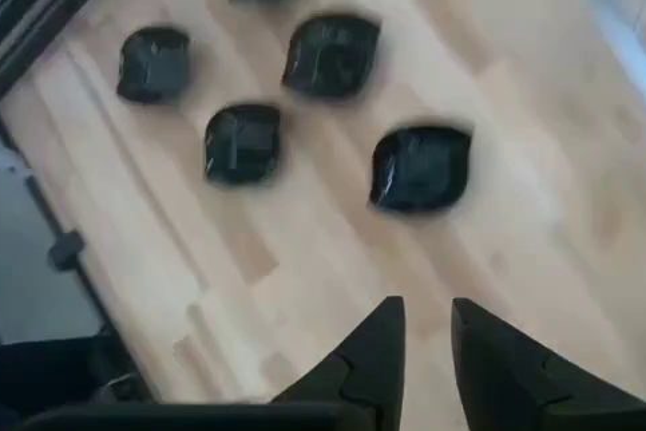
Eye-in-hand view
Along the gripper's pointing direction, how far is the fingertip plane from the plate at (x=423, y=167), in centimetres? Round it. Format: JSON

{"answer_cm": 29}

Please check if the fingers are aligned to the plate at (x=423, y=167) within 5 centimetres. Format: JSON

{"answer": true}

